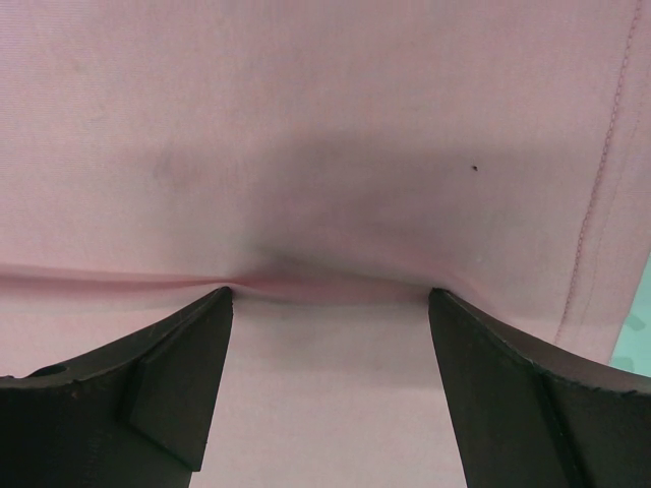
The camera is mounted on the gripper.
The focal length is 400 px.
<question>Depth reading at the spot at 389,41? No need to be exact.</question>
<answer>11 centimetres</answer>
<question>How long would a straight line from the spot at 625,134 to the spot at 454,154 be? No need to be exact.</question>
<answer>5 centimetres</answer>
<question>The spot at 454,154 is how far from the camera? No need to be exact.</question>
<answer>12 centimetres</answer>
<question>Say whether the spot at 625,134 is located less than 20 centimetres from the camera that shot this. (Y/N)</question>
<answer>Y</answer>
<question>what is distance of the spot at 99,145 to the camera
No need to be exact.</question>
<answer>13 centimetres</answer>
<question>camera to the spot at 187,403 distance pls
No need to be exact.</question>
<answer>10 centimetres</answer>
<question>What's the depth to the spot at 110,93? No need to be exact.</question>
<answer>12 centimetres</answer>
